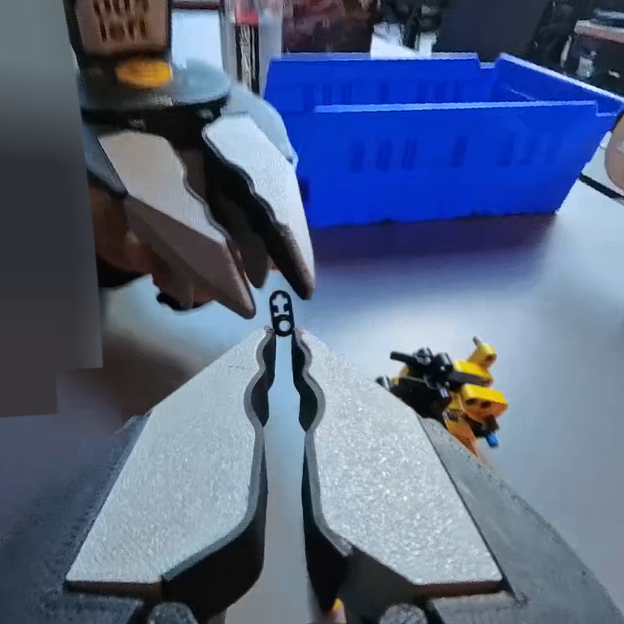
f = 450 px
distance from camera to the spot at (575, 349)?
approximately 31.5 centimetres
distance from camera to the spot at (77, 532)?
approximately 6.4 centimetres
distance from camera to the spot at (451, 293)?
approximately 36.4 centimetres
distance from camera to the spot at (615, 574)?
approximately 18.8 centimetres
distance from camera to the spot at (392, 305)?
approximately 34.4 centimetres
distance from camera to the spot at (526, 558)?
approximately 6.5 centimetres
